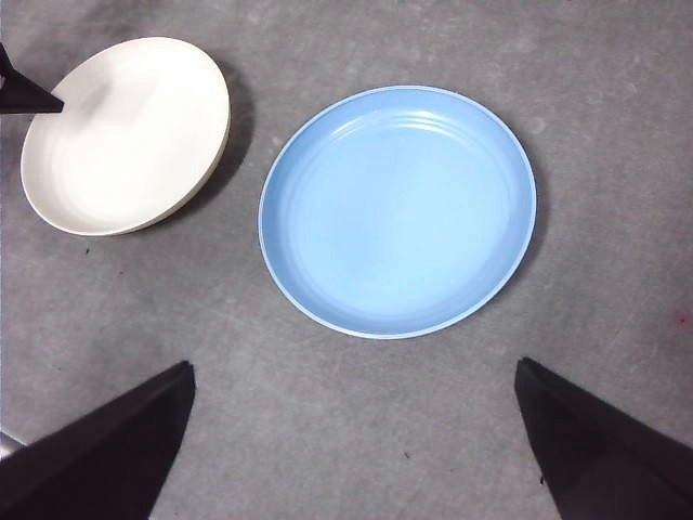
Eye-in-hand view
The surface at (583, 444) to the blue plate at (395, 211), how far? roughly 28.9 cm
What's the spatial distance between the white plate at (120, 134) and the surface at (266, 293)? roughly 22.3 cm
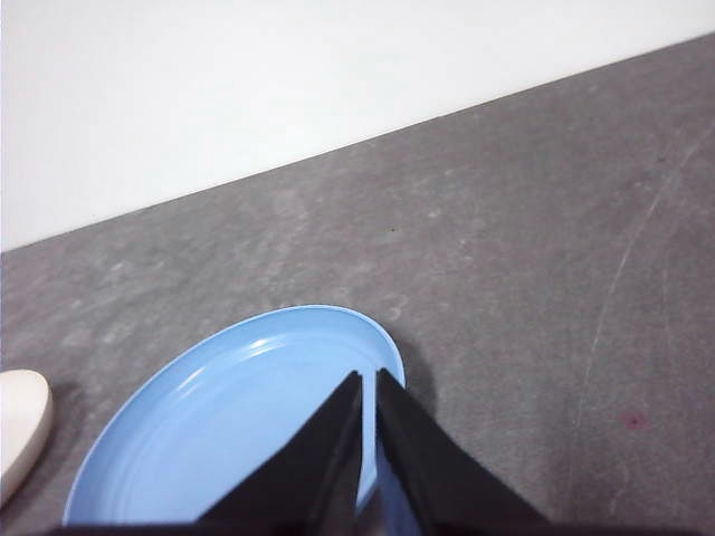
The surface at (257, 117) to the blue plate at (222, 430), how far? roughly 52.0 cm
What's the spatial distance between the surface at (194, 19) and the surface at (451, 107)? roughly 35.6 cm
